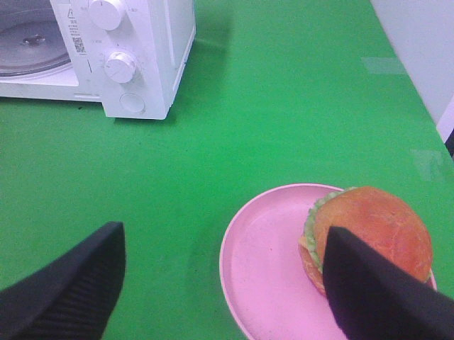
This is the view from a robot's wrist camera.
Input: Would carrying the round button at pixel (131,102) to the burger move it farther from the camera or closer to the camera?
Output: closer
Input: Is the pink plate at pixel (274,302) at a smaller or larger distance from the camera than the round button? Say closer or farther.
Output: closer
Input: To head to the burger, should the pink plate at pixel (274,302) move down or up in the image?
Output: up
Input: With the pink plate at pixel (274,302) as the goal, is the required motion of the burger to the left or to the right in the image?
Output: left
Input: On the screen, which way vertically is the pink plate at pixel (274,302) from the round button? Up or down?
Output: down
